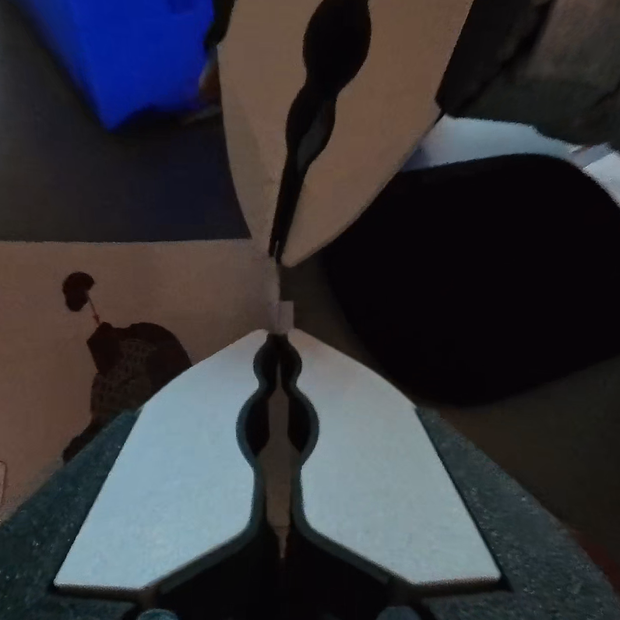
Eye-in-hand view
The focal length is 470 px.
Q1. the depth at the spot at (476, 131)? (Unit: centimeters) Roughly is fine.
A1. 33

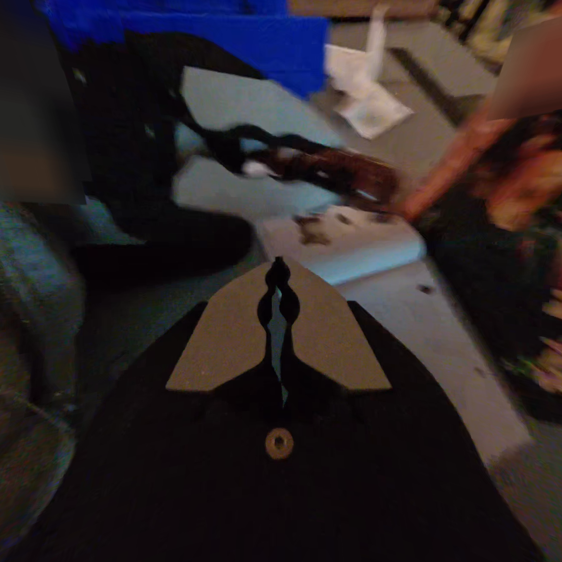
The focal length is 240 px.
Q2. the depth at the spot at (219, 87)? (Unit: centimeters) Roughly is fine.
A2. 13

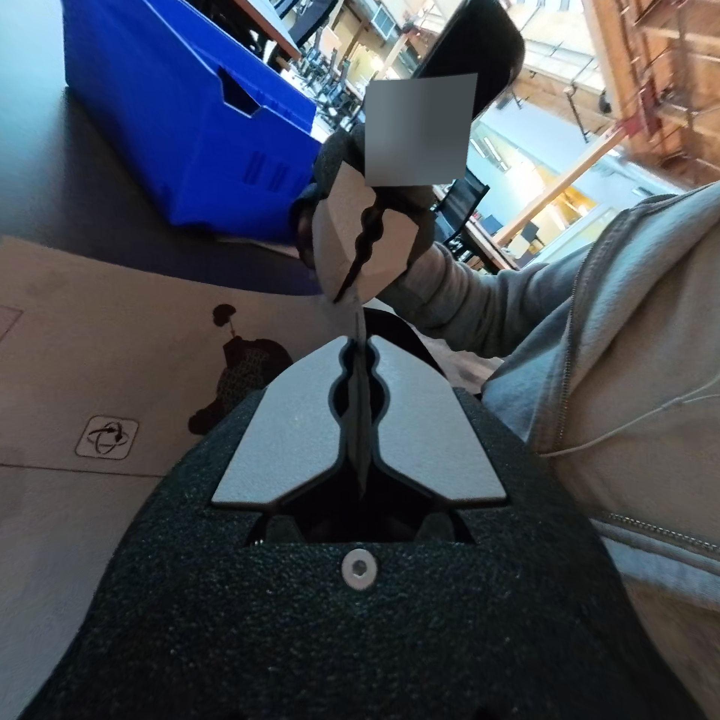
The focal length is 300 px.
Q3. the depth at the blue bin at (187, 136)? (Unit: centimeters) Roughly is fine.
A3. 19

